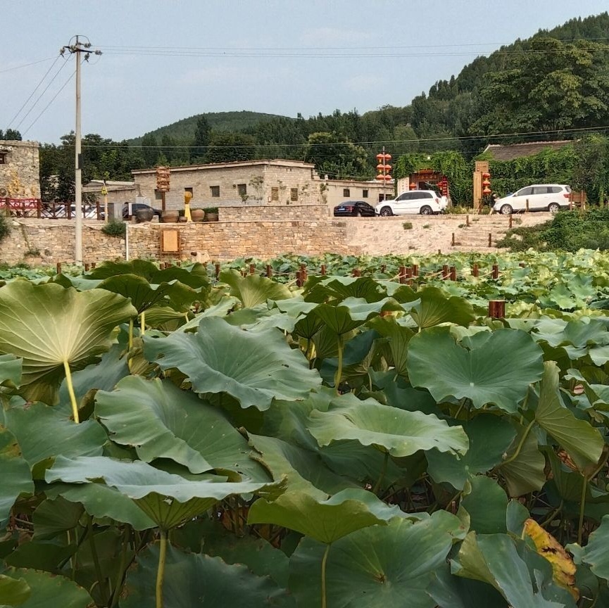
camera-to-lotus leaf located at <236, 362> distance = 10.1 ft
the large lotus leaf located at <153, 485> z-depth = 9.7 ft
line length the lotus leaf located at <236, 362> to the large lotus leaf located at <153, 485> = 1.3 ft
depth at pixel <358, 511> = 9.7 ft
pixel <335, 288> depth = 10.7 ft
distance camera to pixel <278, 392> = 10.0 ft
